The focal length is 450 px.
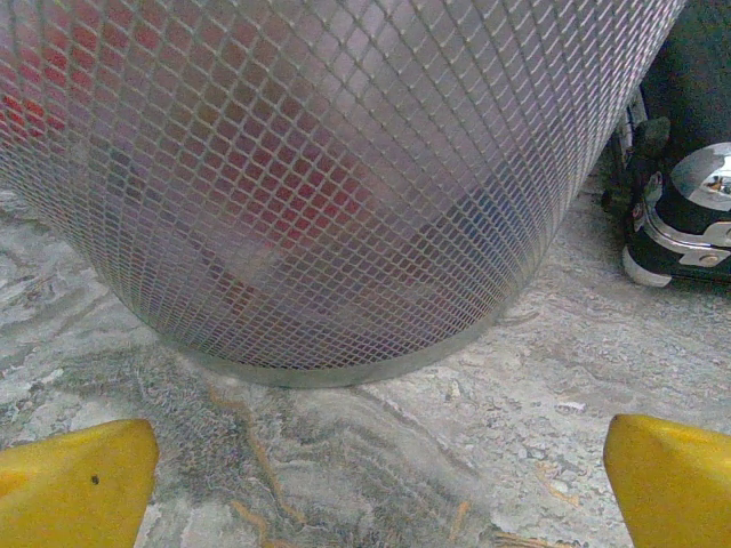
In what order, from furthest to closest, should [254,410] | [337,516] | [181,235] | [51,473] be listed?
[254,410]
[337,516]
[181,235]
[51,473]

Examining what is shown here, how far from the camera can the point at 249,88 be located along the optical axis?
7.3 centimetres

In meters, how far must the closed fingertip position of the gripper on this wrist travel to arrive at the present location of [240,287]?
0.051

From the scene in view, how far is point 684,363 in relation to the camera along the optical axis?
16.6 cm

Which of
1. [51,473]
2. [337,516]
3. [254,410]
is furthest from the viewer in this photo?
[254,410]

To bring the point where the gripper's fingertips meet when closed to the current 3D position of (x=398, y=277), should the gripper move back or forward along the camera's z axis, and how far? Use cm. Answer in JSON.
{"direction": "forward", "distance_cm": 2.4}

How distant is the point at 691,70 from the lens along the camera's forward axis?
0.170m

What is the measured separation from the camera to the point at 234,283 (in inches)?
4.39

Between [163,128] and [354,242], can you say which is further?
[354,242]

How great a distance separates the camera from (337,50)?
70mm

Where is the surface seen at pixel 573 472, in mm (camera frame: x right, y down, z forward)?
(66, 64, 145)

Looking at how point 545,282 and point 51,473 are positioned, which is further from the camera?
point 545,282

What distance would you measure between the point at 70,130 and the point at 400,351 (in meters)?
0.107

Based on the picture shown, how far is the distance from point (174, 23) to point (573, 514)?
0.532ft

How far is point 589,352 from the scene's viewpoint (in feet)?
0.558

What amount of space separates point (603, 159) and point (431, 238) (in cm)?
17.5

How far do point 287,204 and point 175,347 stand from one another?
115 millimetres

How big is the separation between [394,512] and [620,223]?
16.4cm

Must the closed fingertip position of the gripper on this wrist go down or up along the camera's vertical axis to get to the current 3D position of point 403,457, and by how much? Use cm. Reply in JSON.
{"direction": "down", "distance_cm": 2.6}

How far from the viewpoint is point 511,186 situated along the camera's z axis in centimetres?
10.6

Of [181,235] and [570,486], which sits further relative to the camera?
[570,486]

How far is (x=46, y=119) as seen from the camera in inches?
3.23

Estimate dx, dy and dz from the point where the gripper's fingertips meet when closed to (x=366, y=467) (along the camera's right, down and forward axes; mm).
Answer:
(-3, 29, 56)

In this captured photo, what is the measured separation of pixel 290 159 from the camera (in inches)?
3.27

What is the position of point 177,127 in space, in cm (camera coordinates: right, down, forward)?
(-3.4, -2.6, 7.9)

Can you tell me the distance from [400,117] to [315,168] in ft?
0.060

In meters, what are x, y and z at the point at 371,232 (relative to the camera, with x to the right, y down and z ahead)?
(0.000, -0.010, 0.101)
